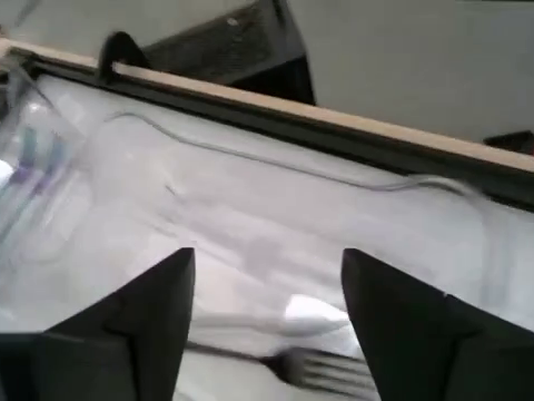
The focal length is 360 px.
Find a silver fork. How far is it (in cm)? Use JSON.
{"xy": [313, 369], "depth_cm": 24.9}
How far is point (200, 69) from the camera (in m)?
0.832
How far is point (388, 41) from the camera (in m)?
1.385
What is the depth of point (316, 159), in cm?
32.2
